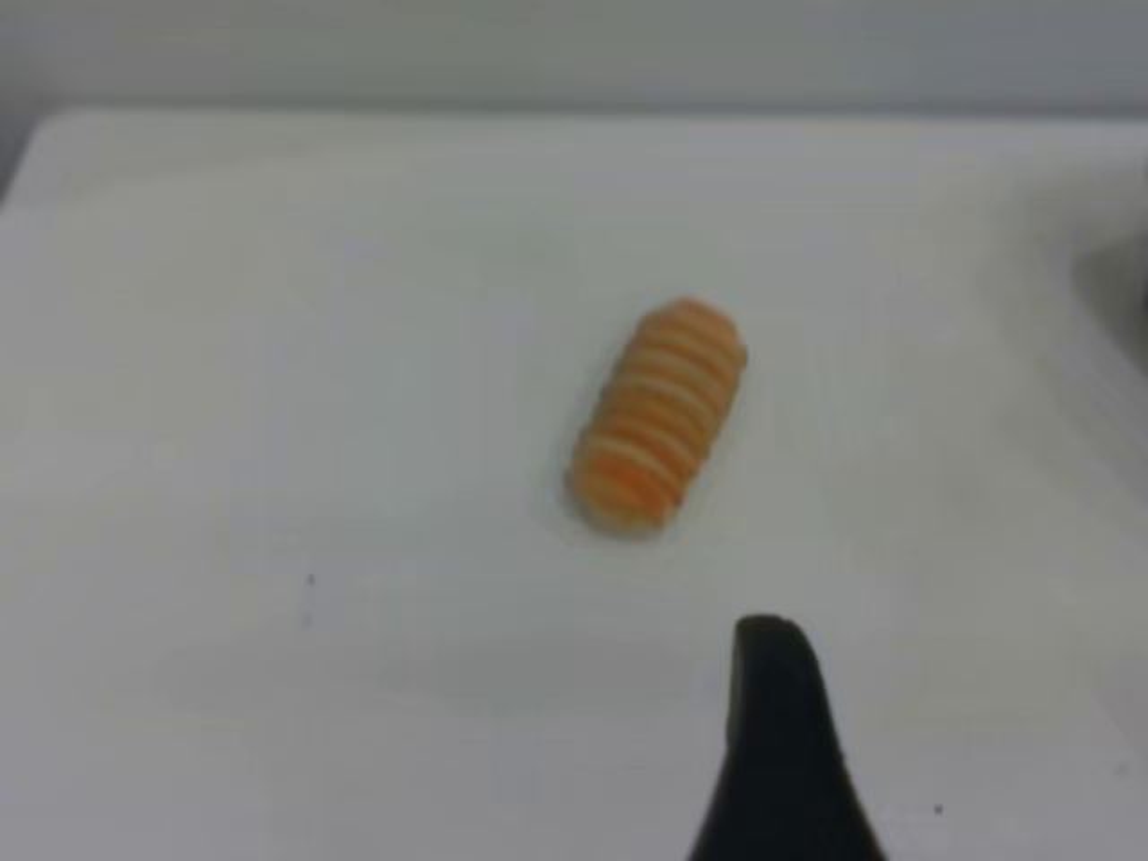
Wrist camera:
How broad is the bread? A rough figure will do.
63 mm
Estimate how far from the lens the bread is. A rough figure will do.
540 mm
